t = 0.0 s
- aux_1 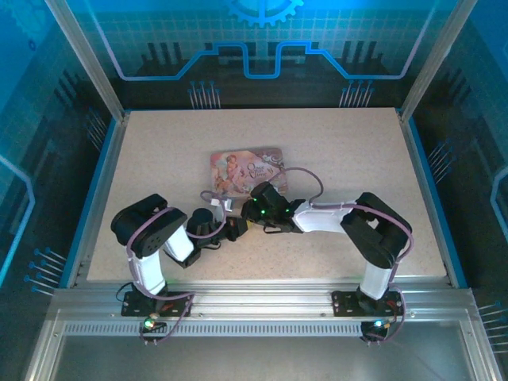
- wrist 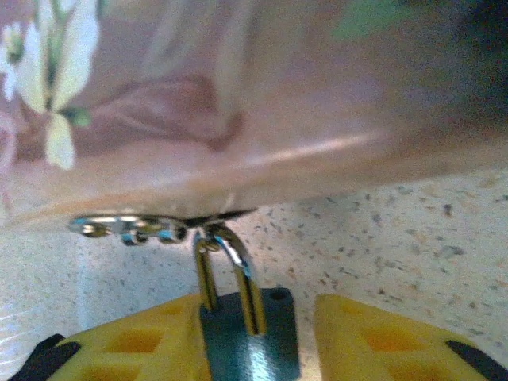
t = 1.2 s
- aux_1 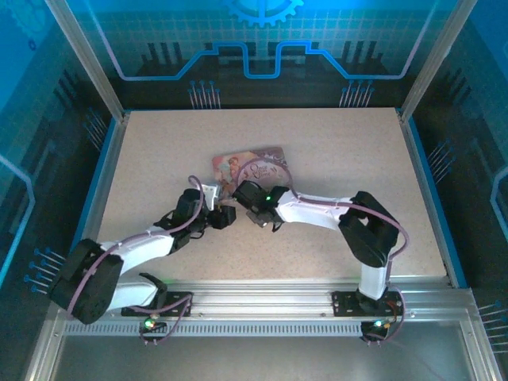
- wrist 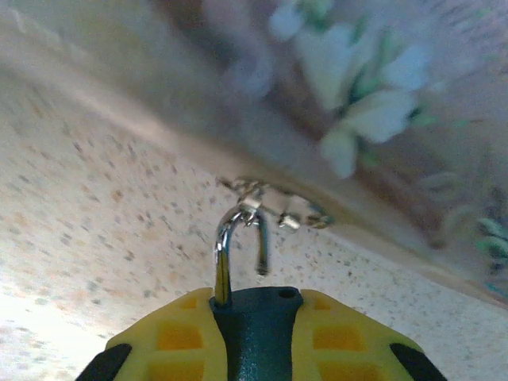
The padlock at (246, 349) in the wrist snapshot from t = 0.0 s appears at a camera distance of 78mm.
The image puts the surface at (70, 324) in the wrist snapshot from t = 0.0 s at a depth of 224mm.
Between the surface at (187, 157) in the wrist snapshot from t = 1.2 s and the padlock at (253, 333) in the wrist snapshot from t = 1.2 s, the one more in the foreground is the padlock at (253, 333) in the wrist snapshot from t = 1.2 s.
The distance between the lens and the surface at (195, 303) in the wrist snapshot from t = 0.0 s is 83mm.
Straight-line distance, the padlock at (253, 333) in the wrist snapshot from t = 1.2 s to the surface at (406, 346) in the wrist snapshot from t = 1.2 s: 33mm.
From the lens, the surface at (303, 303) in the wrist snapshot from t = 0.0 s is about 116mm away.
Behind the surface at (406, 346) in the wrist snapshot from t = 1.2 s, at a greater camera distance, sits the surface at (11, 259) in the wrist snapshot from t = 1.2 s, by 52mm.
